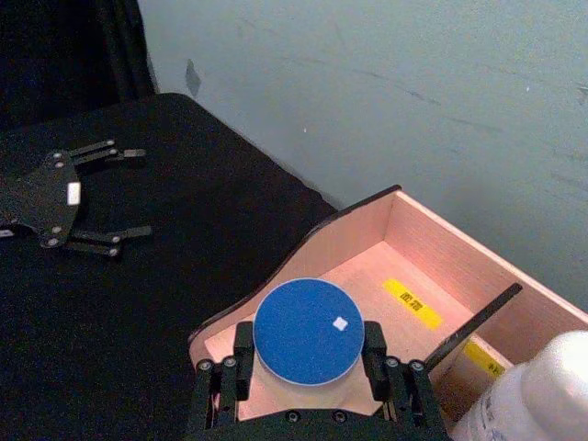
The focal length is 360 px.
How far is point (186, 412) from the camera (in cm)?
28.9
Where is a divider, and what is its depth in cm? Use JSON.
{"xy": [473, 322], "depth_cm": 20.3}
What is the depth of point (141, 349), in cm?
33.0
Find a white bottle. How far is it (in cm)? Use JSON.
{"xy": [533, 396], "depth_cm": 13.2}
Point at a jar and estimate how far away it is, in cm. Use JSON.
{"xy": [308, 332], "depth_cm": 15.1}
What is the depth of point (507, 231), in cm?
30.8
